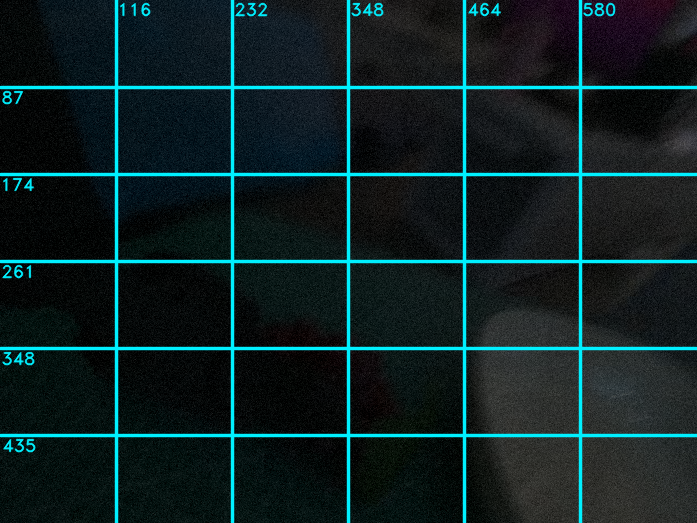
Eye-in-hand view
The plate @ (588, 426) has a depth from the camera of 0.34m.
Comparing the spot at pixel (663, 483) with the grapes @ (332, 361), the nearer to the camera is the grapes @ (332, 361).
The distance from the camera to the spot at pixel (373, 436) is 0.21m.
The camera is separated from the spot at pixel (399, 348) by 0.34m.
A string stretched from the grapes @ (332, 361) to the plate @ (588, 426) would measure 0.24m.
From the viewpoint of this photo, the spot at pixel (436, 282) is 0.44m away.
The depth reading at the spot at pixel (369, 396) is 0.23m.
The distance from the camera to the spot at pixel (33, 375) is 0.22m.
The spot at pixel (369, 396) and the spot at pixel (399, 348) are 0.11m apart.
